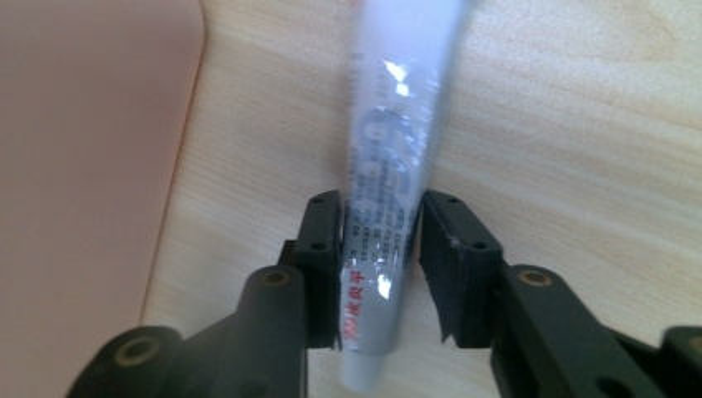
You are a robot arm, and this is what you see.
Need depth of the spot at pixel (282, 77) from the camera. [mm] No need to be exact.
about 107 mm
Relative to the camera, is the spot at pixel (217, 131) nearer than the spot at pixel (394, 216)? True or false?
false
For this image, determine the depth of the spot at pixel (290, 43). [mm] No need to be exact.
about 104 mm
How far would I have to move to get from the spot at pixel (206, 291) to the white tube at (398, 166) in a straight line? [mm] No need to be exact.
about 91 mm
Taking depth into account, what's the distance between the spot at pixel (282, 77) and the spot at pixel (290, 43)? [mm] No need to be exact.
about 10 mm
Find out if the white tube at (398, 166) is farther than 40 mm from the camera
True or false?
true
